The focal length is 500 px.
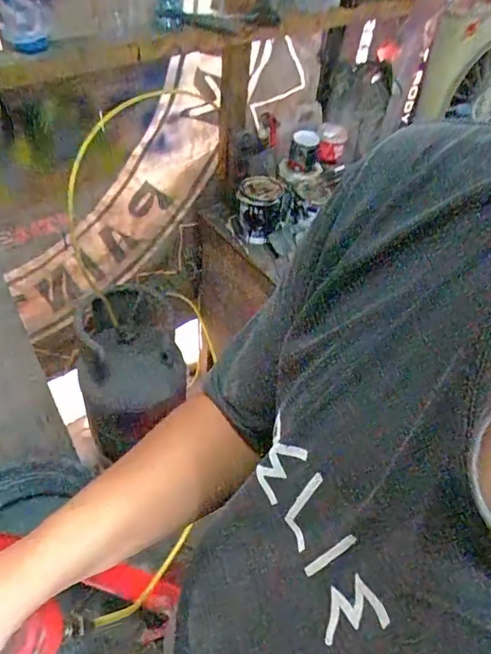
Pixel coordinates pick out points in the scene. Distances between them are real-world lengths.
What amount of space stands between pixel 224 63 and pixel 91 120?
14.79 inches

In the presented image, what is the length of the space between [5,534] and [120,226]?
0.939 m

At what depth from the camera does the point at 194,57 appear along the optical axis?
117.0 cm

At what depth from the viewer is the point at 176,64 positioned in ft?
3.737

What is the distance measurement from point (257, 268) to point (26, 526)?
3.340 feet

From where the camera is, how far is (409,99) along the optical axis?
1660mm

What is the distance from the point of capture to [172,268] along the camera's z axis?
1488 millimetres

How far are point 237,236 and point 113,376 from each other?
553 millimetres

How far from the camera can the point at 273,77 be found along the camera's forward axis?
1407 millimetres

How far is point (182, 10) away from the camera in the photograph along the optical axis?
1.065 m

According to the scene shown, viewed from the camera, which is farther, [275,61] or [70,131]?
[275,61]

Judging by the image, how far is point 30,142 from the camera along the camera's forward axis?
3.610 feet

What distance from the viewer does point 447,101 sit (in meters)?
1.382

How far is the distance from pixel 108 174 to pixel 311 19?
0.686 m

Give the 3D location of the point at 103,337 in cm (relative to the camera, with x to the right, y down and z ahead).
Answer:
(-40.1, 3.0, 141.2)

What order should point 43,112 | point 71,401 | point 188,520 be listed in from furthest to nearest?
point 71,401 > point 43,112 > point 188,520

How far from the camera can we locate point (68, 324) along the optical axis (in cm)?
139.0

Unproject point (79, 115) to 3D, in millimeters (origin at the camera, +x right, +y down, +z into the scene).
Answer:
(-353, -451, 1089)

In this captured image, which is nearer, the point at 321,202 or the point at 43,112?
the point at 43,112

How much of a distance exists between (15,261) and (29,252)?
1.54 inches

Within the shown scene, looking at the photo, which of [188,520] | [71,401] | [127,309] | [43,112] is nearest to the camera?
[188,520]

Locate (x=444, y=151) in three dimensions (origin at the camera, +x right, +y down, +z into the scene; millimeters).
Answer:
(569, -498, 1448)

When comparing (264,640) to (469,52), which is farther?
(469,52)
